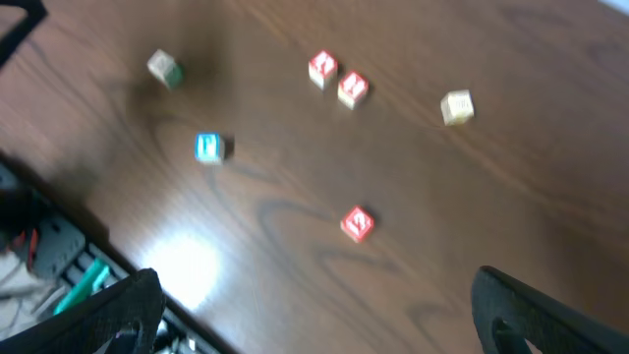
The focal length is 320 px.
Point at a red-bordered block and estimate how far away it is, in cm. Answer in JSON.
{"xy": [324, 64], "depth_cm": 44.3}
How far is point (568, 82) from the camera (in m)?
0.464
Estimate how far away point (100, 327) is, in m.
0.073
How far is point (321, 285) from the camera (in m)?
0.407
